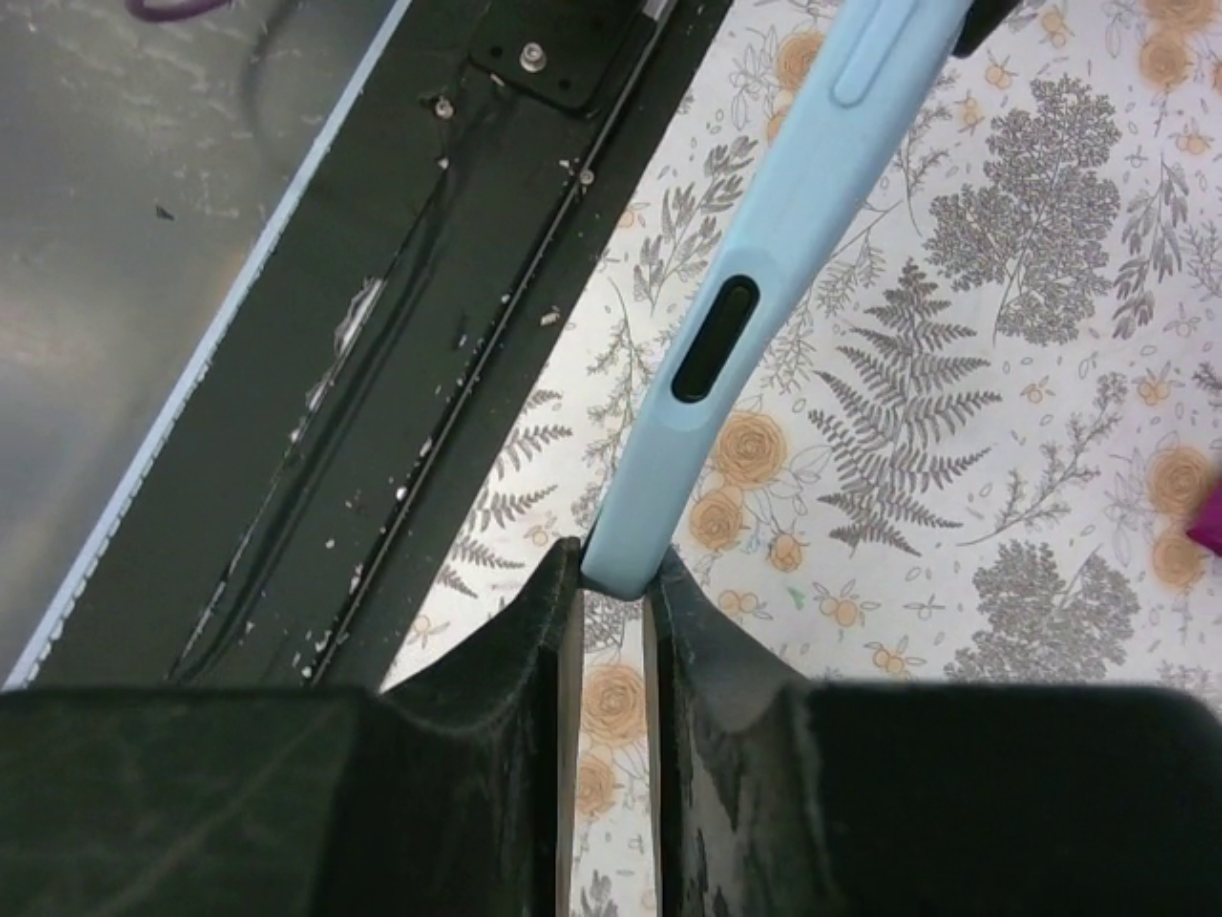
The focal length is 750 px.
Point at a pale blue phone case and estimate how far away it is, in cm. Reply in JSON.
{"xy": [884, 52], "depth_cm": 8.2}
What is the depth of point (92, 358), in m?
0.375
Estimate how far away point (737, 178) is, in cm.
40.1
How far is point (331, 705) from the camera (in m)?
0.034
